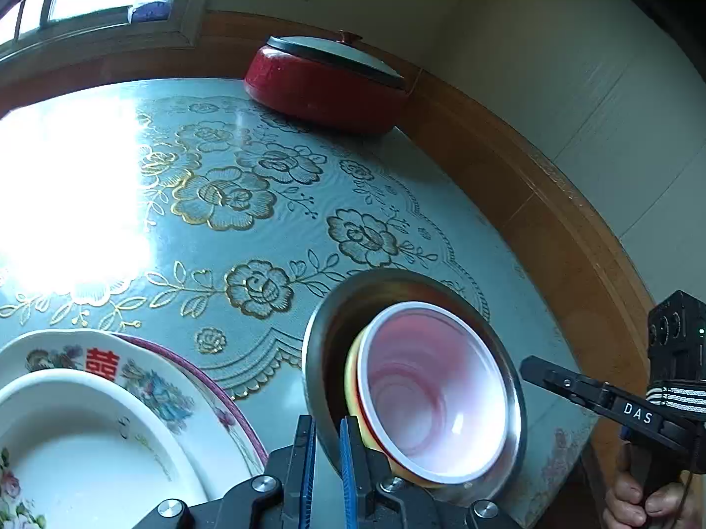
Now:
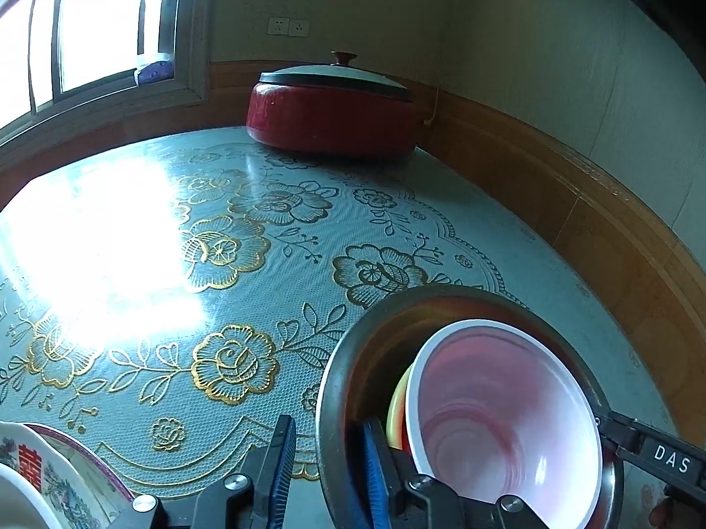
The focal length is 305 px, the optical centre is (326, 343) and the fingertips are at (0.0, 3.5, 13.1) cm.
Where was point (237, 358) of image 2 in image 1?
[261, 284]
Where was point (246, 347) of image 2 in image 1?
[267, 277]
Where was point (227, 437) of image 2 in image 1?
[260, 342]
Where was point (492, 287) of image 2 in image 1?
[444, 257]
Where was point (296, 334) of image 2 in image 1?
[303, 271]
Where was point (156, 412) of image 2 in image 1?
[198, 323]
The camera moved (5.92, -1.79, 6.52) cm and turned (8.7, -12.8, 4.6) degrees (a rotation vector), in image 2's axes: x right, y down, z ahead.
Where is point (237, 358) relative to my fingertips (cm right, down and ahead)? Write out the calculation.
Match in image 1: (261, 284)
Lens distortion: small
Corrected for the turn = (261, 284) rotated by (-8.7, 12.8, -4.6) degrees = (328, 334)
Shift in x = 328 - 237 = 91 px
Pixels from centre = 328 - 326 = 2 px
Depth = (focal length * move right - pixels from centre * move ahead) / shift = (305 * 5.92 - 2 * 6.52) / 91 = (1805.6 - 13.04) / 91 = 1792.56 / 91 = 19.7 cm
Right of the camera = (x - centre x) * depth / focal length = (237 - 326) * 19.7 / 305 = -5.7 cm
Down from the camera = (y - centre y) * depth / focal length = (358 - 343) * 19.7 / 305 = 1.0 cm
Offset = (right, down, depth) - fingertips = (-5.7, 1.0, 19.7) - (0.0, 3.5, 13.1) = (-5.7, -2.5, 6.6) cm
Is that point where the fingertips would close? no
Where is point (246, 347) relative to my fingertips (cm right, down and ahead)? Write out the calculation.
Match in image 1: (267, 277)
Lens distortion: small
Corrected for the turn = (267, 277) rotated by (-8.7, 12.8, -4.6) degrees = (333, 327)
Shift in x = 333 - 246 = 87 px
Pixels from centre = 333 - 326 = 7 px
Depth = (focal length * move right - pixels from centre * move ahead) / shift = (305 * 5.92 - 7 * 6.52) / 87 = (1805.6 - 45.64) / 87 = 1759.96 / 87 = 20.2 cm
Right of the camera = (x - centre x) * depth / focal length = (246 - 326) * 20.2 / 305 = -5.3 cm
Down from the camera = (y - centre y) * depth / focal length = (347 - 343) * 20.2 / 305 = 0.3 cm
Offset = (right, down, depth) - fingertips = (-5.3, 0.3, 20.2) - (0.0, 3.5, 13.1) = (-5.3, -3.2, 7.1) cm
Is that point where the fingertips would close? no
